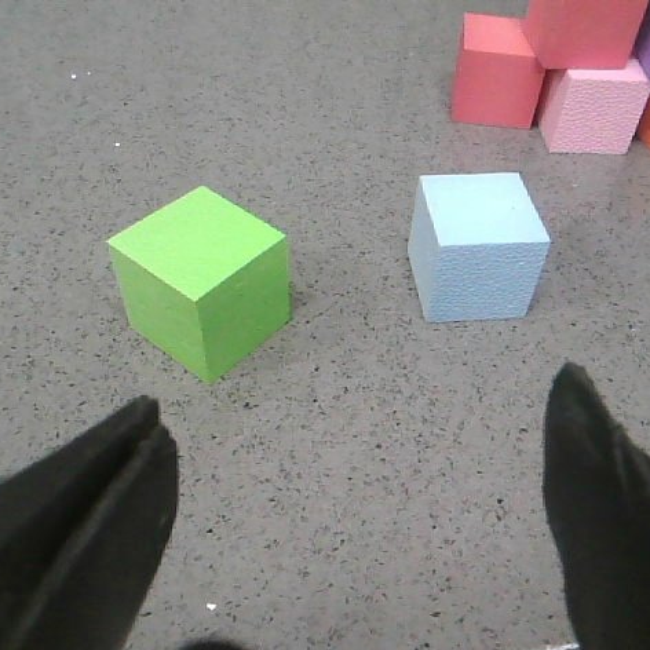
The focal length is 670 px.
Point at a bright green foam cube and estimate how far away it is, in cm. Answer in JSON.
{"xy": [201, 267], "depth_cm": 31.1}
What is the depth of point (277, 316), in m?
0.361
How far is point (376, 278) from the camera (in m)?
0.402
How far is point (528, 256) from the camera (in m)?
0.353
